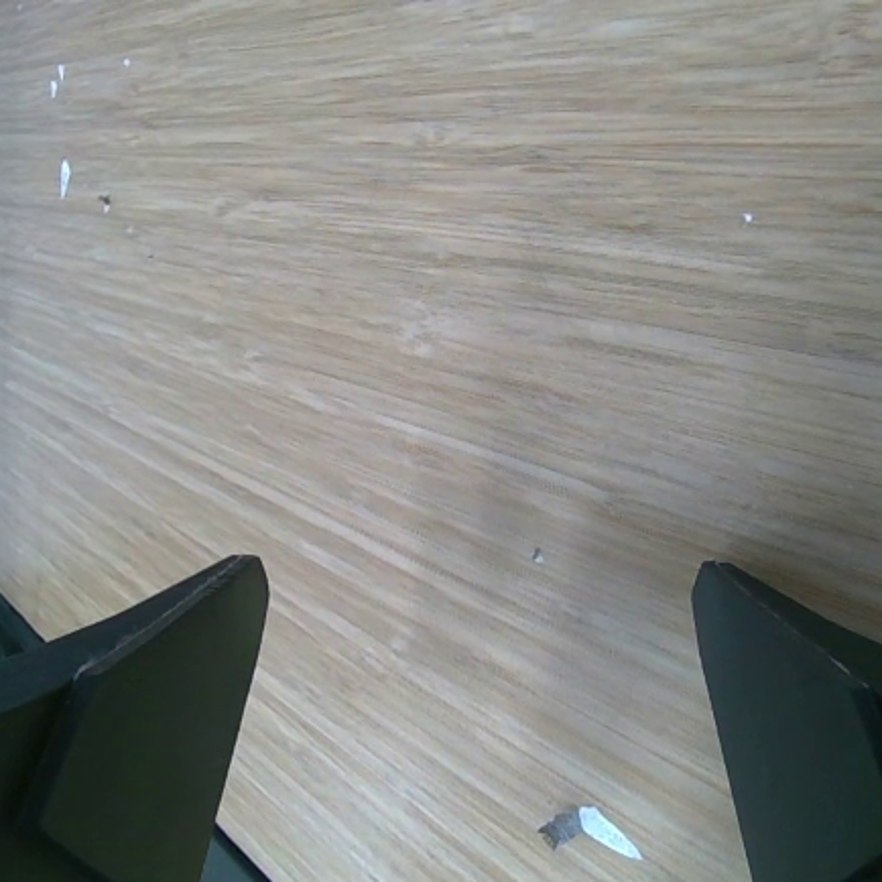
Query: how far left-right is the small white scrap at pixel (596, 824) relative to the hand
Use centimeters.
Result: right 2.7
